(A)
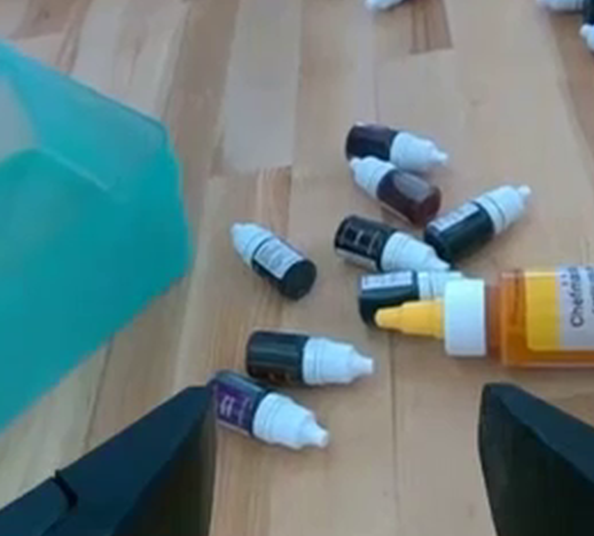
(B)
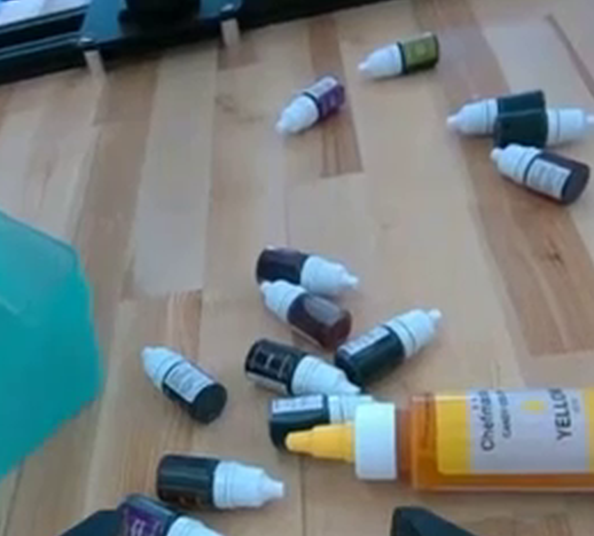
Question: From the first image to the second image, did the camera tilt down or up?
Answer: up

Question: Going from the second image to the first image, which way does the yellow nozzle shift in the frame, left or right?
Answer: right

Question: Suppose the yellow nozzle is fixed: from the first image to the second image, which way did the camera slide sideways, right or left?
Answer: right

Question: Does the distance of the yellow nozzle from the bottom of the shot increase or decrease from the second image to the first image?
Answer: increase

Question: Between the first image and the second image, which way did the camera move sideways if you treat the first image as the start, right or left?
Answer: right

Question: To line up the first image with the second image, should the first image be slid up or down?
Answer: down

